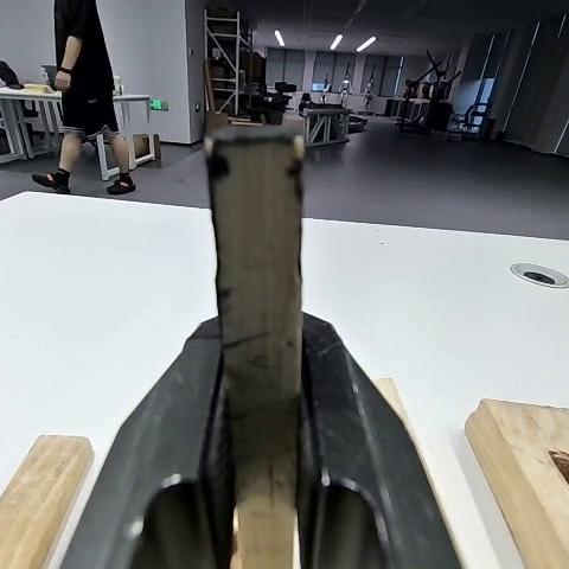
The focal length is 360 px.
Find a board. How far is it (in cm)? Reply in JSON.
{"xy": [18, 534], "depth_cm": 13.3}
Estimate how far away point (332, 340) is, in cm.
7.4
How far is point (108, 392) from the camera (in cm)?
21.5
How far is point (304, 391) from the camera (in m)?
0.062
